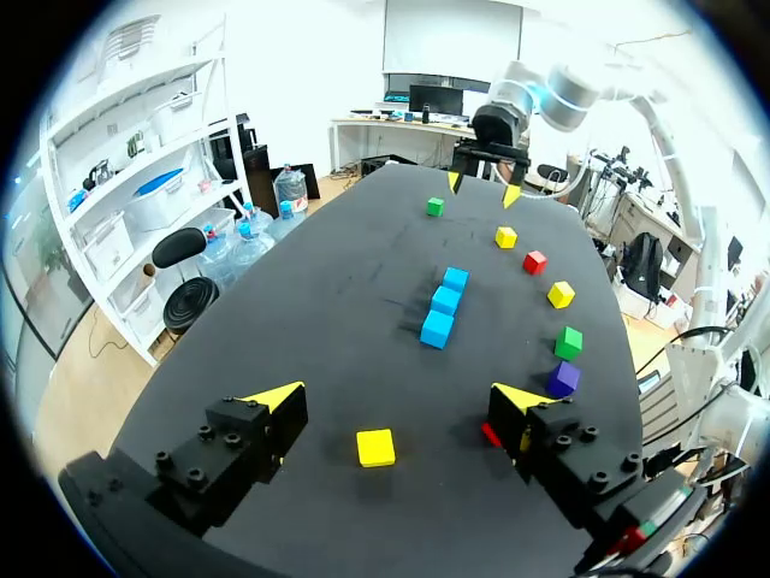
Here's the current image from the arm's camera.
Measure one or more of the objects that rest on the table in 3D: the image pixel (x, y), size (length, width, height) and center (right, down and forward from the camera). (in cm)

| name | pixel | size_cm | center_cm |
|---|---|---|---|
| blue cube | [437, 326] | [3.2, 3.1, 3.0] | [6.1, 5.1, 29.4] |

